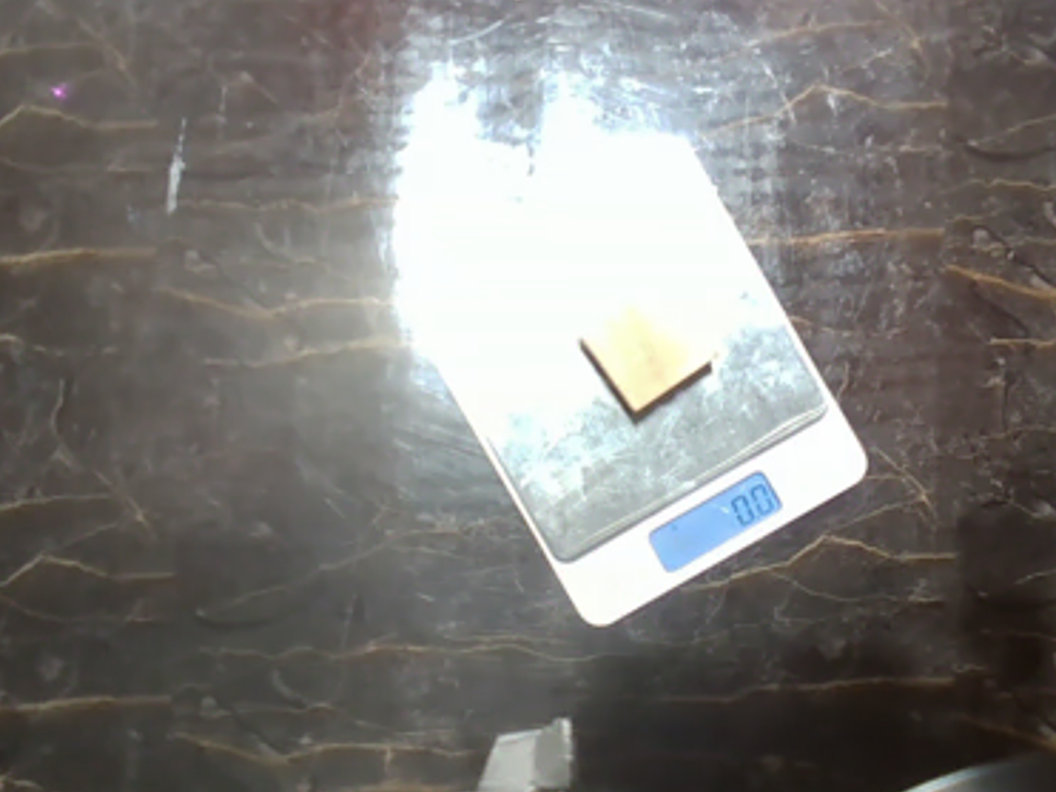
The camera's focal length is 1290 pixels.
The scale has a width of 4.2 inches.
At full length, the scale measures close to 6.9 inches.
